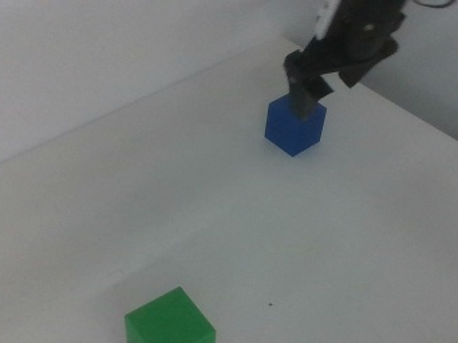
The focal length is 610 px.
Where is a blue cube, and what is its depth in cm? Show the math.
Location: (291, 133)
Edge pixels: (266, 119), (320, 134)
Apparent size = sqrt((320 - 266)**2 + (134 - 119)**2) = 56 px
Physical size ~ 7.0 cm
Distance from the camera = focal length * physical size / apparent size = 610 * 7.0 / 56 = 76.2 cm
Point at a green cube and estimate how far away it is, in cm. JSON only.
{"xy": [169, 328], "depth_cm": 44.2}
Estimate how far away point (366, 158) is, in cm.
75.3
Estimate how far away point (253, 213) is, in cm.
68.4
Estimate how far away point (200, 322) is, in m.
0.448
